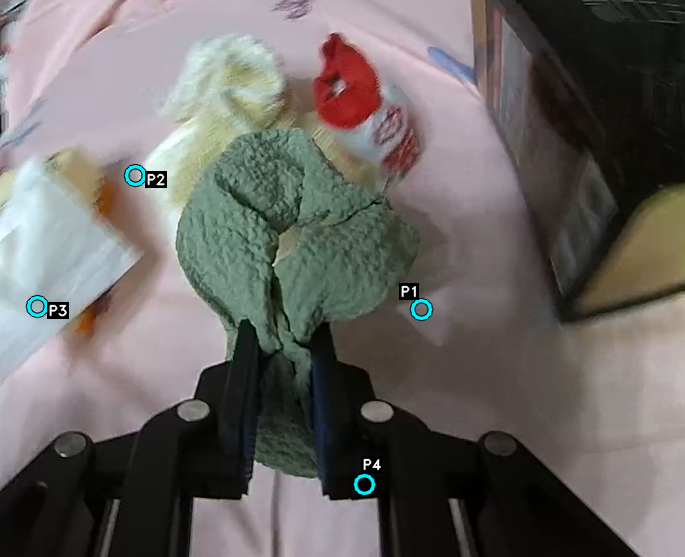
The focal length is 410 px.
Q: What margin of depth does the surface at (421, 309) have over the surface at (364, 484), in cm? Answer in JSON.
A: {"estimate_cm": 9.9}
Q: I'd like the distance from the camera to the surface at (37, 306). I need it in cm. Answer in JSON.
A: {"estimate_cm": 15.4}
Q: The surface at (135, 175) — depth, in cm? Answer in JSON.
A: {"estimate_cm": 24.2}
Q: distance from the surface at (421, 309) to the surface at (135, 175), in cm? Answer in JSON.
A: {"estimate_cm": 20.6}
